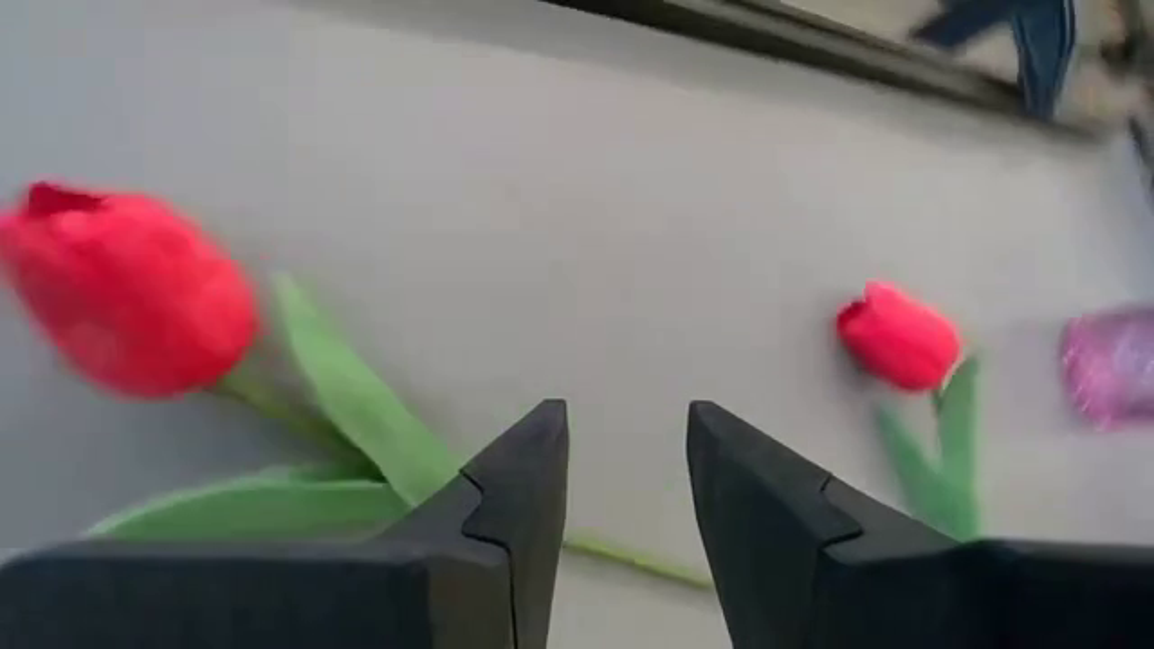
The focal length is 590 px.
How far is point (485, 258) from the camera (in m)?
0.179
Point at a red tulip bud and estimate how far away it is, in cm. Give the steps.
Position in the image: (134, 291)
Endpoints: (61, 350), (184, 221)
Size in pixels = √((184 - 61)² + (350 - 221)²) = 178 px
Physical size ≈ 3.2 cm
Distance from the camera = focal length · physical size / size in pixels = 590 · 3.2 / 178 = 10.6 cm
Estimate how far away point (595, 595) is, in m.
0.173
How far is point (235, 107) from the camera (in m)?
0.154
